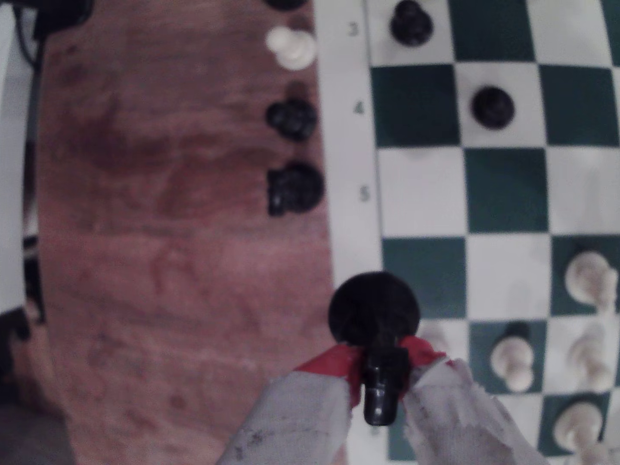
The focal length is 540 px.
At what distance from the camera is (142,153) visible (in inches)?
9.98

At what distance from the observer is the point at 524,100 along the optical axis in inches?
8.11

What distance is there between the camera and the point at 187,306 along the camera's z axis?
257mm

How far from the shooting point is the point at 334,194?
0.759 feet

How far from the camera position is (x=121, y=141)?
0.26 metres

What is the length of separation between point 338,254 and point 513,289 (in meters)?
0.08

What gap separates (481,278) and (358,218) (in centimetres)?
5.9

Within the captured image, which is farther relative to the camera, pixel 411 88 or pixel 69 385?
pixel 69 385

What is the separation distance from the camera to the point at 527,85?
0.20m

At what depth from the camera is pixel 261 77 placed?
23.4cm

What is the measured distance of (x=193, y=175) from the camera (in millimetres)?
248

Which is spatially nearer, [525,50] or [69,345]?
[525,50]

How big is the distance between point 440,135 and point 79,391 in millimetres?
254

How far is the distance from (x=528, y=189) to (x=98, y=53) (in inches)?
9.08

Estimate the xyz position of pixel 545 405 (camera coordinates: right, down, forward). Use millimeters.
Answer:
(109, 82, 218)

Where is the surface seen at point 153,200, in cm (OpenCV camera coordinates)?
(-7.9, -1.6, 25.5)

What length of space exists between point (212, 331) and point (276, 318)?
0.115 feet

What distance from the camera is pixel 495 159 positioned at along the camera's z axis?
8.37 inches

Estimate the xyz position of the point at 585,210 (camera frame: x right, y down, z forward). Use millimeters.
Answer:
(118, -10, 204)

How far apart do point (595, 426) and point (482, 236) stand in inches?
4.31

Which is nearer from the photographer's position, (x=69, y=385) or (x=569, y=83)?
(x=569, y=83)
